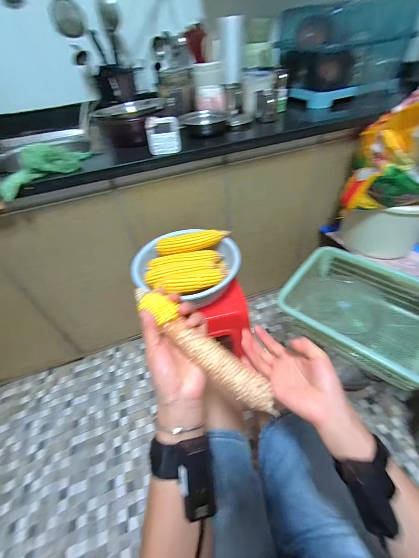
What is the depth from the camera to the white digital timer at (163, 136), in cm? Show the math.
Edge pixels: (163, 116), (163, 155)
True span across the line of sight ≈ 10.2 cm
Span in pixels = 155 - 116 = 39 px
Focal length ≈ 250 px
Depth = focal length × true span / span in pixels = 250 × 10.2 / 39 = 65.4 cm
